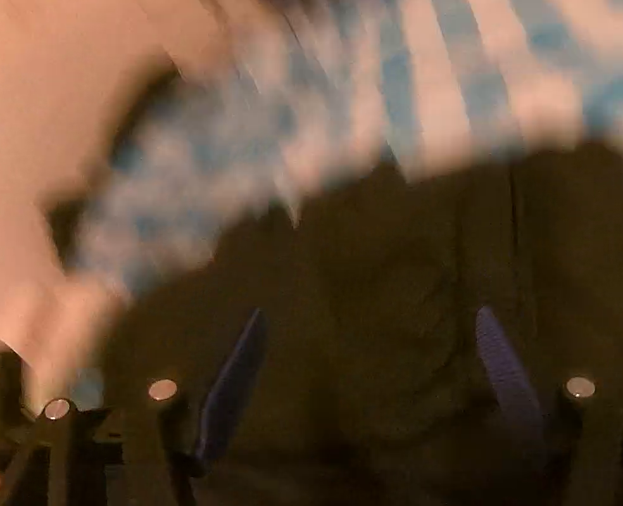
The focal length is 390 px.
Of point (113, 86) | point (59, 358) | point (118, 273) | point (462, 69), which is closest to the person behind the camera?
point (462, 69)

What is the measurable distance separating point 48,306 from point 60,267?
24.6 cm

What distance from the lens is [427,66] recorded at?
465mm

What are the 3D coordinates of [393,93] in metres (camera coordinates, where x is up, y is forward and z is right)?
(0.217, 0.490, 0.108)

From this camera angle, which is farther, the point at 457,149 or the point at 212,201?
the point at 212,201

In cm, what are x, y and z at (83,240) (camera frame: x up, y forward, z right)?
(1.3, 69.8, -47.0)

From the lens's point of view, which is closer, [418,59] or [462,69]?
[462,69]

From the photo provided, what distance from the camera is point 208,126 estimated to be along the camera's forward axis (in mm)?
727

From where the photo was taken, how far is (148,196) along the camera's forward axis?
2.135ft

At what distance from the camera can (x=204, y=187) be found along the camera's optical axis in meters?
0.676

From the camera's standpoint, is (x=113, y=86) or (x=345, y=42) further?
(x=113, y=86)

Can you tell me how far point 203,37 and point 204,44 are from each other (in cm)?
2.6

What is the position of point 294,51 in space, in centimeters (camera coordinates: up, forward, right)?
(42.1, 74.5, -4.8)

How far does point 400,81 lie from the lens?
49.3 cm

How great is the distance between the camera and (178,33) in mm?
1147

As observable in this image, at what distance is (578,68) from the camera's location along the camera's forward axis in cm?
24.8

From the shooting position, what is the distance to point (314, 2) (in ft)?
2.987

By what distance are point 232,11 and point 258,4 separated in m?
0.094

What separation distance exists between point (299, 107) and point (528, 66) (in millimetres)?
449

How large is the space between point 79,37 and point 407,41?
3.348 feet

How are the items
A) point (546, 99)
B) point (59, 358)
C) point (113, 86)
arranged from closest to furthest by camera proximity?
1. point (546, 99)
2. point (59, 358)
3. point (113, 86)

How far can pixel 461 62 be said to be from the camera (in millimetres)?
412

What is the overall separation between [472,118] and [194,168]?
48.4 centimetres
